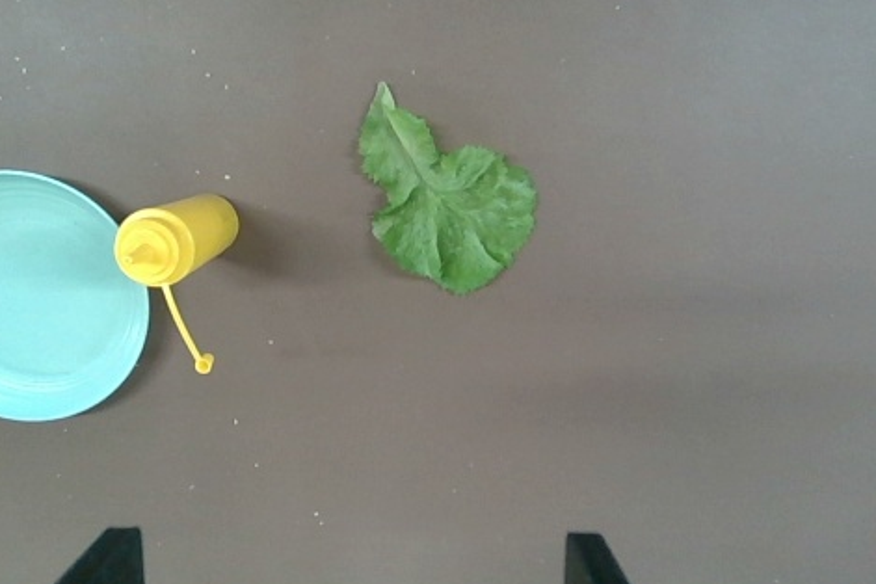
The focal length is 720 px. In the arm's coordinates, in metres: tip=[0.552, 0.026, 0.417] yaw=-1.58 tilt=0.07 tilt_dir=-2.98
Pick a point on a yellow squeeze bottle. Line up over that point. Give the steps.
Yellow squeeze bottle: pixel (166, 242)
Going straight down, the gripper lands at: (383, 266)
Gap right in the picture ≈ -0.123 m
Gap up in the picture ≈ 0.040 m
Picture right, in the arm's axes = (cos(yaw), sin(yaw)) = (cos(-1.58), sin(-1.58)) = (-0.009, -1.000)
Picture up, in the arm's axes = (-sin(yaw), cos(yaw)) = (1.000, -0.009)
Move = gap right × picture right + gap up × picture up = -0.123 × (-0.009, -1.000) + 0.040 × (1.000, -0.009) = (0.041, 0.123) m
Goal = tip + move = (0.552, 0.026) + (0.041, 0.123) = (0.593, 0.149) m
Distance to move = √(0.041² + 0.123²) = 0.130 m
Lined up before moving (within 0.02 m)? 0.130 ≥ 0.02, so no
